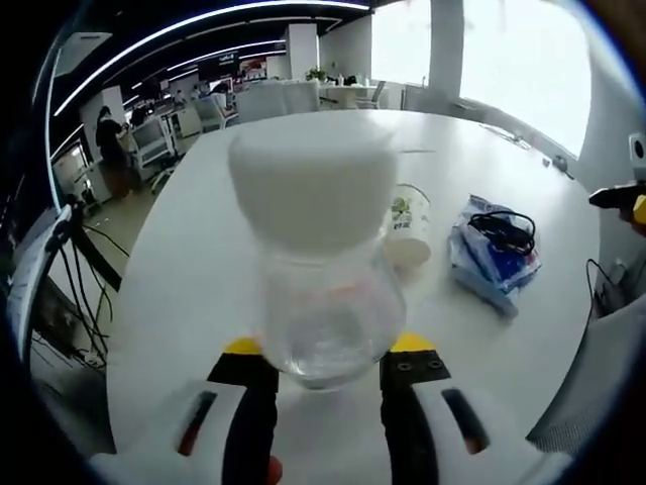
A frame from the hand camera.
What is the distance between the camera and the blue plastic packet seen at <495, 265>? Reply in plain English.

Close to 188 mm.

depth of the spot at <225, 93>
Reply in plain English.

Roughly 1981 mm from the viewpoint.

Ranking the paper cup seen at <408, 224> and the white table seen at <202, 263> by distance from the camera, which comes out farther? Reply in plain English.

The white table is the farther one.

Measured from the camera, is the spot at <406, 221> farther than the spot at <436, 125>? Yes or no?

no

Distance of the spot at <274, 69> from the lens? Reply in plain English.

Maybe 4287 mm.

